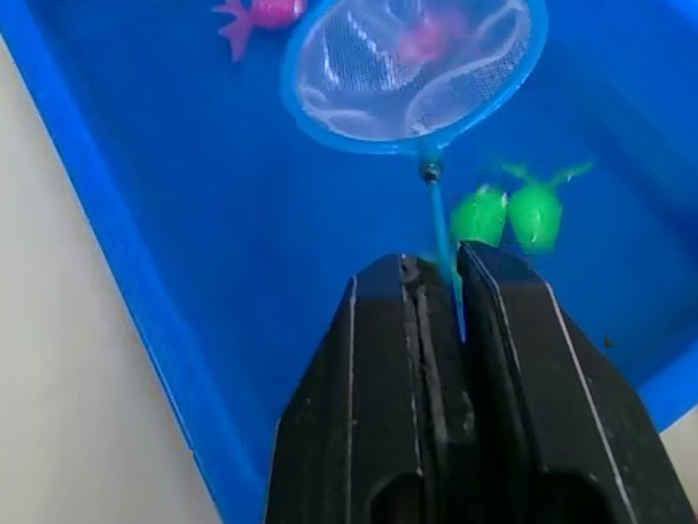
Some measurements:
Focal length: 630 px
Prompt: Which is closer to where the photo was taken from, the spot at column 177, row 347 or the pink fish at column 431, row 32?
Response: Going with the spot at column 177, row 347.

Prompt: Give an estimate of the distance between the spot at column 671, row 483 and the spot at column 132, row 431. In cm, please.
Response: approx 18.4 centimetres

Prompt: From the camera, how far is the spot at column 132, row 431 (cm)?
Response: 20.9 centimetres, roughly.

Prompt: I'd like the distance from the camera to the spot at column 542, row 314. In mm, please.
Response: I'd estimate 68 millimetres.

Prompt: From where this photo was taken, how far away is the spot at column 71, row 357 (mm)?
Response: It's roughly 223 millimetres from the lens.

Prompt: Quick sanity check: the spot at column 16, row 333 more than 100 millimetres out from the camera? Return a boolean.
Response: true

